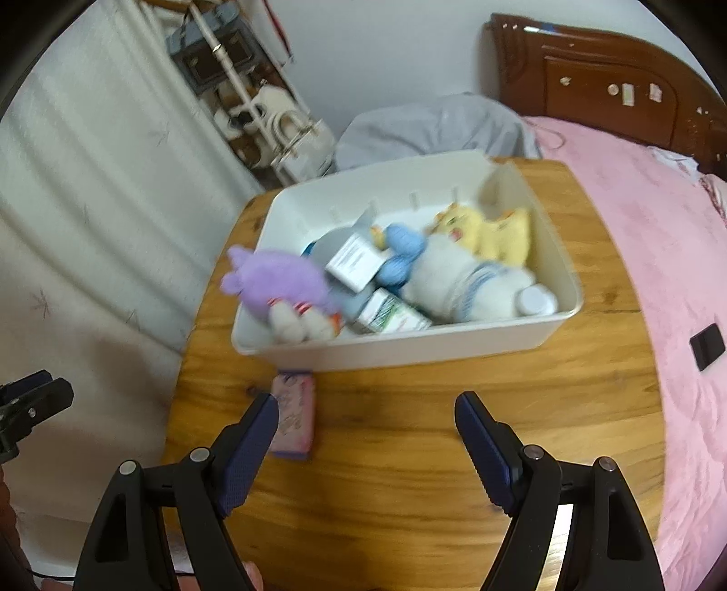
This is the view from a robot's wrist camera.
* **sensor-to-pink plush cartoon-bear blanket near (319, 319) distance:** not visible
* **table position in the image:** (409, 455)
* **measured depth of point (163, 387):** 40.4 centimetres
